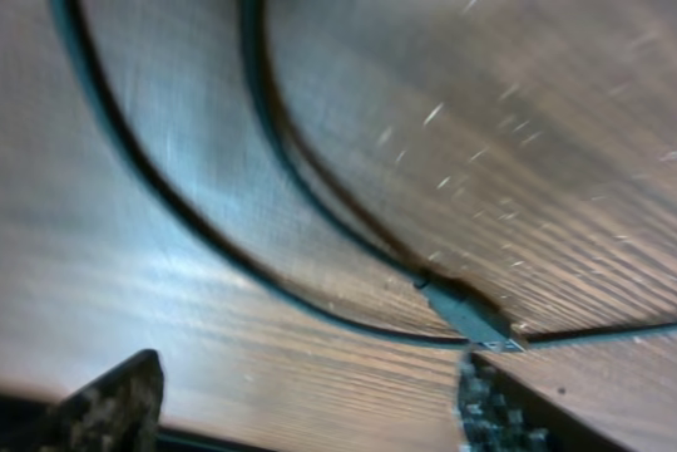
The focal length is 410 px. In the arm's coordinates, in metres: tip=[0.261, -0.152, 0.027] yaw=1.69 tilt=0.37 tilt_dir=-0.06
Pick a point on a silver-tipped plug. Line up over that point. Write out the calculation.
Silver-tipped plug: at (477, 319)
Spot straight below the gripper: (318, 249)
Gap right in the picture ≈ 0.054 m
Gap up in the picture ≈ -0.028 m
Picture right, in the arm's axes = (cos(yaw), sin(yaw)) = (cos(1.69), sin(1.69)) = (-0.119, 0.993)
Picture up, in the arm's axes = (-sin(yaw), cos(yaw)) = (-0.993, -0.119)
Move = gap right × picture right + gap up × picture up = 0.054 × (-0.119, 0.993) + (-0.028) × (-0.993, -0.119) = (0.021, 0.057) m
New position = tip + move = (0.261, -0.152) + (0.021, 0.057) = (0.282, -0.095) m
Distance to move = √(0.021² + 0.057²) = 0.061 m
Lined up before the move (within 0.02 m)? 0.061 ≥ 0.02, so no
